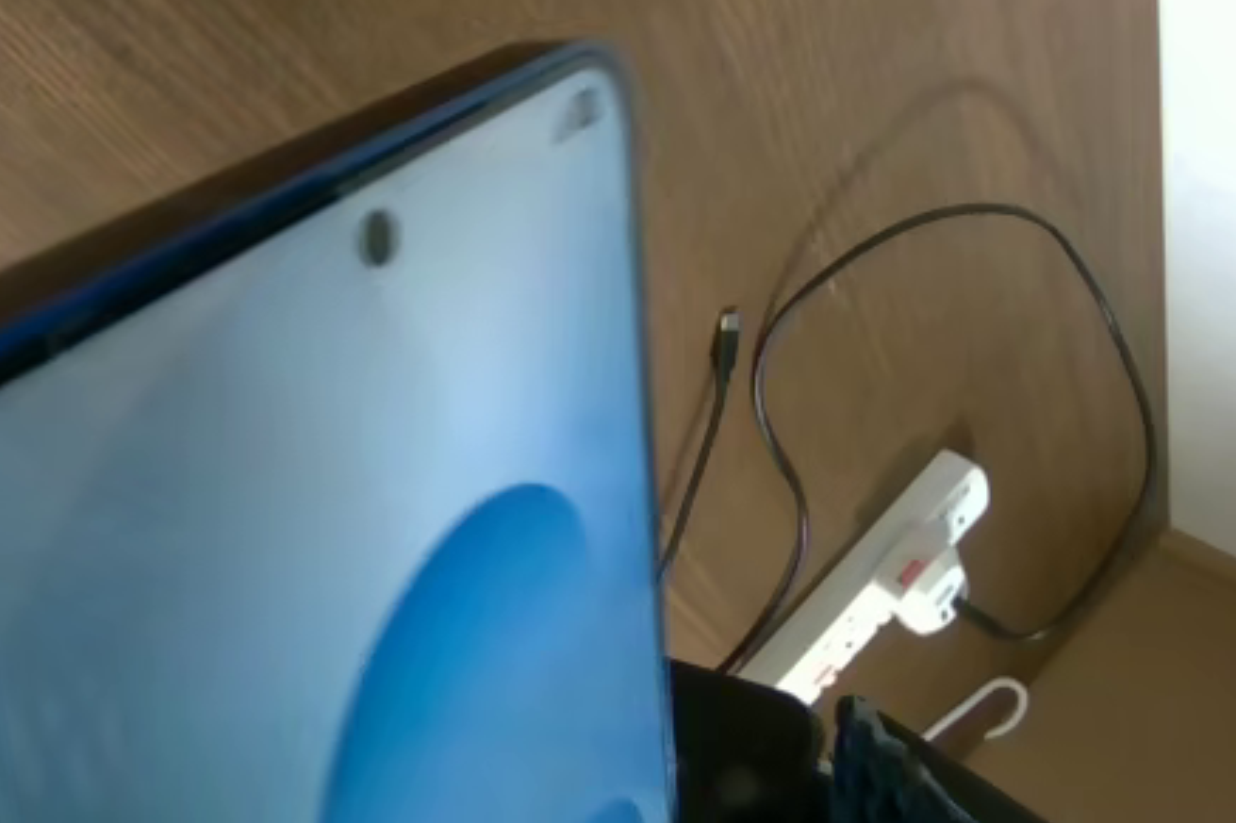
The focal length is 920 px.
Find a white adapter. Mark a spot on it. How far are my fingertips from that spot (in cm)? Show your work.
Where the fingertips would meet: at (532, 762), depth ≈ 9.5 cm
White adapter: at (895, 578), depth ≈ 53.7 cm
Ahead = object depth - fingertip depth = 53.7 - 9.5 = 44.2 cm
Right of the fingertips ≈ 20.8 cm
Down from the fingertips ≈ 4.9 cm
Total distance = √(ahead² + right² + down²) = √(44.2² + 20.8² + 4.9²) = 49.1 cm
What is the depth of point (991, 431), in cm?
60.9
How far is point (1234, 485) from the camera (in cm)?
78.3
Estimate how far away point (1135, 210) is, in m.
0.581
